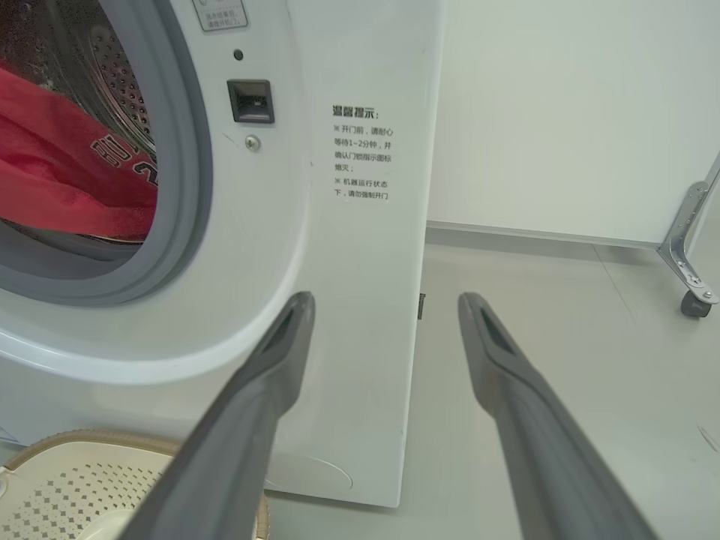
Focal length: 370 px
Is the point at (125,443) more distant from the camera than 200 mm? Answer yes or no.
yes

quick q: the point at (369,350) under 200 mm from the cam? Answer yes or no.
no

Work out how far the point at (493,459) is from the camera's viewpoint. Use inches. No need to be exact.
Roughly 19 in.

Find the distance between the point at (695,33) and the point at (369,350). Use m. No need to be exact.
It's about 0.75 m.

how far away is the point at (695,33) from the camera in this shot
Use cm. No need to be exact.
55 cm, roughly.

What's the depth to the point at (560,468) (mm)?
The point at (560,468) sits about 56 mm away.

